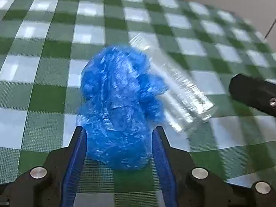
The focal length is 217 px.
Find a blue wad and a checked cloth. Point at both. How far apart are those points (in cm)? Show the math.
Blue wad: at (120, 109), depth ≈ 12.4 cm
Checked cloth: at (7, 95), depth ≈ 15.1 cm
Difference in the image plane ≈ 8.7 cm
Depth difference = 15.1 - 12.4 = 2.7 cm
Distance = √(difference in the image plane² + depth difference²) = √(8.7² + 2.7²) = 9.1 cm
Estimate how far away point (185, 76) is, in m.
0.185
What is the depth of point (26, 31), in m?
0.207
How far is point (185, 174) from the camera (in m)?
0.080
